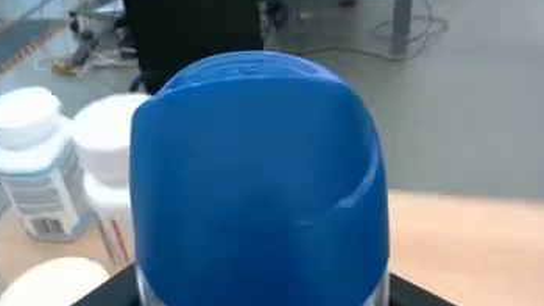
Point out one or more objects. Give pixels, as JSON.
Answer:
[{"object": "blue-capped clear bottle", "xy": [261, 220]}]

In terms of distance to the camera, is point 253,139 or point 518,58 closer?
point 253,139

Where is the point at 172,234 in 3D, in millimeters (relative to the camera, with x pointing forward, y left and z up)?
(72, 15, -12)

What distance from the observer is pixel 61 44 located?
3311mm

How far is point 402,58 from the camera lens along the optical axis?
2667 millimetres

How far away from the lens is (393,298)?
86 millimetres

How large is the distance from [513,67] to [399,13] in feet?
1.954

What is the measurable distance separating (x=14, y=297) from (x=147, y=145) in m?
0.146

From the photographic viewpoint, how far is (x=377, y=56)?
2.712 m

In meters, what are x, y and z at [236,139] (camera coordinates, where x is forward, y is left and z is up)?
(0.071, 0.005, 0.002)

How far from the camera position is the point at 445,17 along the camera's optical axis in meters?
3.001

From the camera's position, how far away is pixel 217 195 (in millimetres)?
71

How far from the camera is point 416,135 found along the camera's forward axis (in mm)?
2123

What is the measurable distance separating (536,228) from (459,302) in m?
0.070

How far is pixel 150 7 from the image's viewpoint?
232.9 cm

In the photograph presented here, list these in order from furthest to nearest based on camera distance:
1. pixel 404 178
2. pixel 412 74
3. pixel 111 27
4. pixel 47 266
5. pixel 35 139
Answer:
1. pixel 111 27
2. pixel 412 74
3. pixel 404 178
4. pixel 35 139
5. pixel 47 266

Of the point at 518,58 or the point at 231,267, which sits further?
the point at 518,58

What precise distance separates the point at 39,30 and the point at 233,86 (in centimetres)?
397.6
